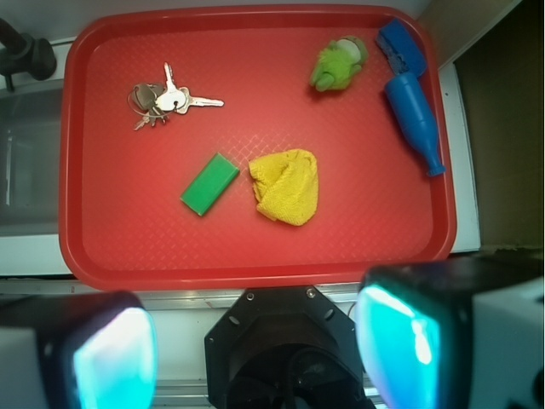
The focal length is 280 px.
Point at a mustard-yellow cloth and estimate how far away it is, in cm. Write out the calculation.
Pixel: (287, 184)
Edge pixels: (280, 151), (295, 225)
Apparent size = √((295 - 280)² + (225 - 151)²) = 76 px
Actual size ≈ 7.6 cm
Depth = focal length × actual size / apparent size = 280 × 7.6 / 76 = 28.0 cm
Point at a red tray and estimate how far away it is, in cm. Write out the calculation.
Pixel: (256, 268)
Edge pixels: (60, 154), (447, 140)
Apparent size = √((447 - 60)² + (154 - 140)²) = 387 px
Actual size ≈ 40.8 cm
Depth = focal length × actual size / apparent size = 280 × 40.8 / 387 = 29.5 cm
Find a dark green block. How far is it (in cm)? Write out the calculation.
Pixel: (210, 182)
Edge pixels: (190, 208), (229, 161)
Apparent size = √((229 - 190)² + (208 - 161)²) = 61 px
Actual size ≈ 6.2 cm
Depth = focal length × actual size / apparent size = 280 × 6.2 / 61 = 28.5 cm
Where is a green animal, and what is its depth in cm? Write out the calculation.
Pixel: (338, 65)
Edge pixels: (321, 51), (354, 77)
Apparent size = √((354 - 321)² + (77 - 51)²) = 42 px
Actual size ≈ 4.3 cm
Depth = focal length × actual size / apparent size = 280 × 4.3 / 42 = 28.7 cm
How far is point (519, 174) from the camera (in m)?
0.26
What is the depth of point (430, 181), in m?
0.30
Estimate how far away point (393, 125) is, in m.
0.31
